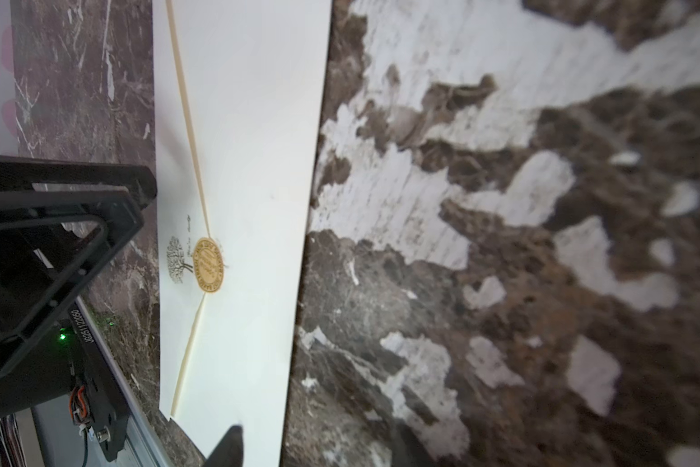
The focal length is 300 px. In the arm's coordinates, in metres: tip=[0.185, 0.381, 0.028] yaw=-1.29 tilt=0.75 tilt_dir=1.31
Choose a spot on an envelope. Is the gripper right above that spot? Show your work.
Envelope: pixel (239, 53)
Spot straight below the gripper: (348, 418)
Gap right in the image ~ -0.049 m
Gap up in the image ~ 0.126 m
Image right, in the arm's axes = (cos(yaw), sin(yaw)) = (cos(-1.29), sin(-1.29)) = (0.277, -0.961)
Image up, in the arm's axes = (-sin(yaw), cos(yaw)) = (0.961, 0.277)
Move = gap right * image right + gap up * image up = -0.049 * (0.277, -0.961) + 0.126 * (0.961, 0.277) = (0.108, 0.082) m
Target = tip + move = (0.185, 0.381) + (0.108, 0.082) = (0.293, 0.463) m
Distance to move = sqrt(0.108**2 + 0.082**2) = 0.136 m
Lined up (within 0.02 m)? 0.136 >= 0.02, so no
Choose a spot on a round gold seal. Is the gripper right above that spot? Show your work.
Round gold seal: pixel (206, 253)
Spot straight below the gripper: (348, 418)
Gap right in the image ~ -0.082 m
Gap up in the image ~ 0.052 m
Image right, in the arm's axes = (cos(yaw), sin(yaw)) = (cos(-1.29), sin(-1.29)) = (0.277, -0.961)
Image up, in the arm's axes = (-sin(yaw), cos(yaw)) = (0.961, 0.277)
Move = gap right * image right + gap up * image up = -0.082 * (0.277, -0.961) + 0.052 * (0.961, 0.277) = (0.027, 0.093) m
Target = tip + move = (0.185, 0.381) + (0.027, 0.093) = (0.212, 0.474) m
Distance to move = sqrt(0.027**2 + 0.093**2) = 0.097 m
Lined up (within 0.02 m)? 0.097 >= 0.02, so no
